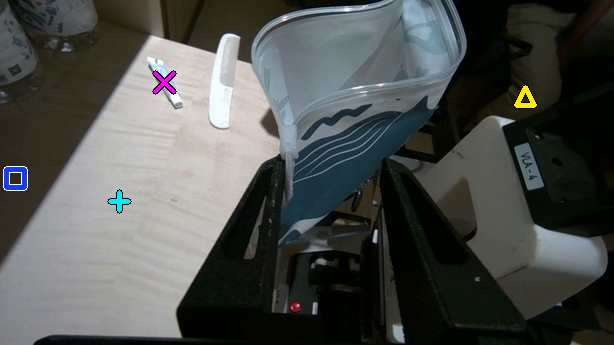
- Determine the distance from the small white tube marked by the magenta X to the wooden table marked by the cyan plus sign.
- 14.6 cm
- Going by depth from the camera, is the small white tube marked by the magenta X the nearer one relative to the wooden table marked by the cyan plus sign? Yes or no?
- no
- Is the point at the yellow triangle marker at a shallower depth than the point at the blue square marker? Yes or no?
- no
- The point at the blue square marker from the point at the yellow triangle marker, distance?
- 151.9 cm
